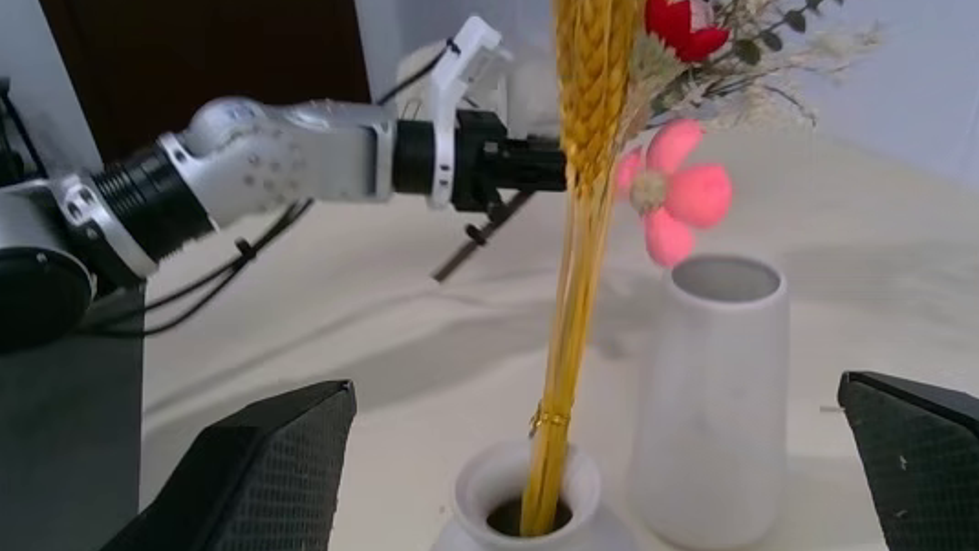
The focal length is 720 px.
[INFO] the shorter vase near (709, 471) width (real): 6.4cm
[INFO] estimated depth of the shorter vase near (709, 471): 32.3cm
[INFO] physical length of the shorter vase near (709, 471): 13.9cm
